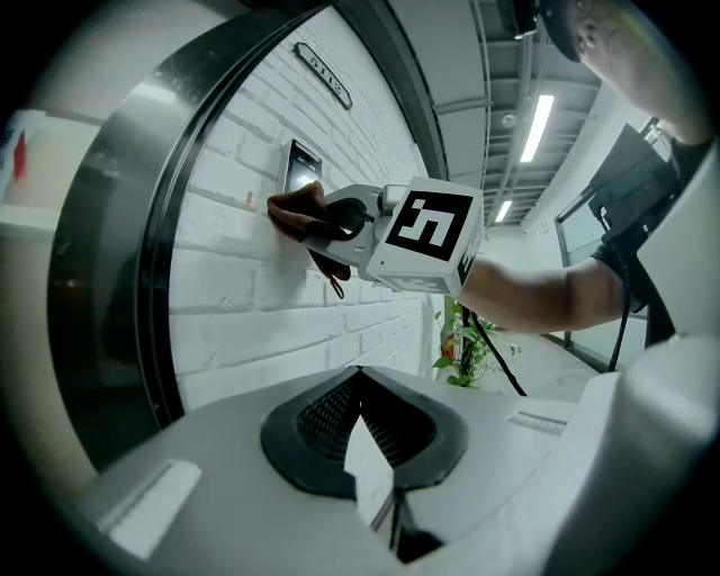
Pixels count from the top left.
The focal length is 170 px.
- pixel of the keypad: <300, 167>
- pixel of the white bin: not in frame
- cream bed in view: no
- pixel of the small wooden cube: no small wooden cube visible
